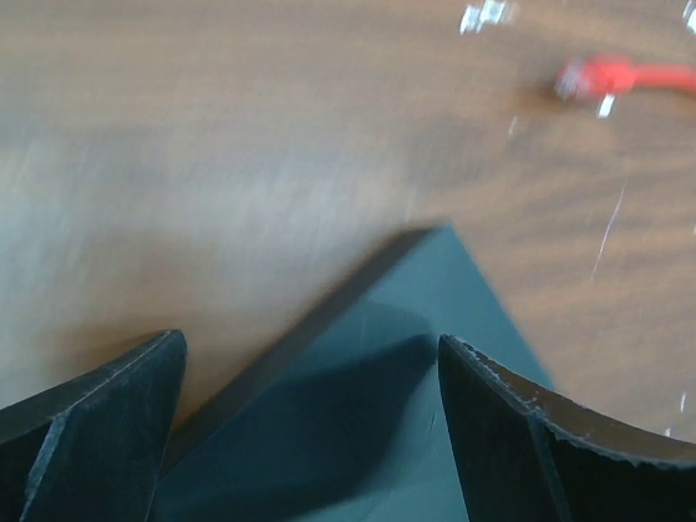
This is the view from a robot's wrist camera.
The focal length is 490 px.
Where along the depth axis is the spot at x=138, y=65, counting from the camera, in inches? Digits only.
5.8
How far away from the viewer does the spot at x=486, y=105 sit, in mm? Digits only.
194
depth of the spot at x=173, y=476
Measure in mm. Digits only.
134
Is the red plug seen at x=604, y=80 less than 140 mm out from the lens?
no
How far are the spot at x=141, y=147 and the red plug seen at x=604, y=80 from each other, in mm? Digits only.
172
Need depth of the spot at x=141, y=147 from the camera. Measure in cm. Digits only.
14.7
